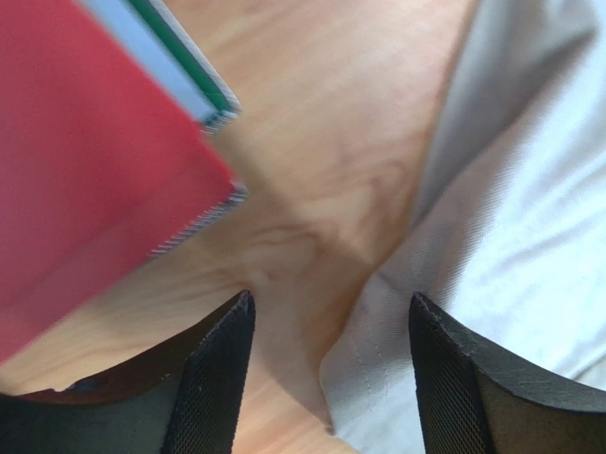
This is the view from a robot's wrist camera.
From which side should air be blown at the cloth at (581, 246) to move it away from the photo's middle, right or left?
left
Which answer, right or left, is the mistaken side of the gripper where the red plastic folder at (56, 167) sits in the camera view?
right
